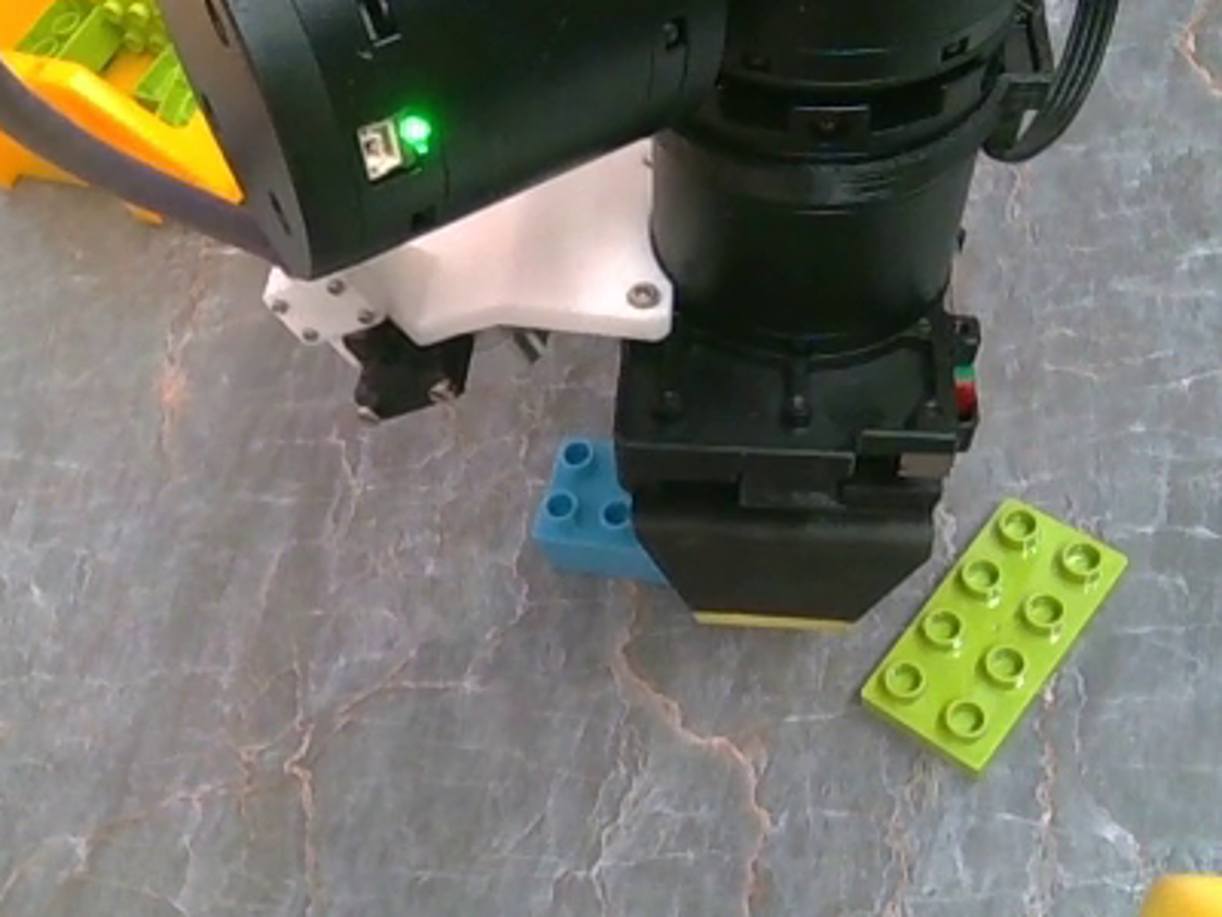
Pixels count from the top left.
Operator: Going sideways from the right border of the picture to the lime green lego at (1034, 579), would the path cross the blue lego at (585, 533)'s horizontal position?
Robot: no
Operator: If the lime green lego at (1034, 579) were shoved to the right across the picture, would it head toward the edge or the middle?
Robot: the edge
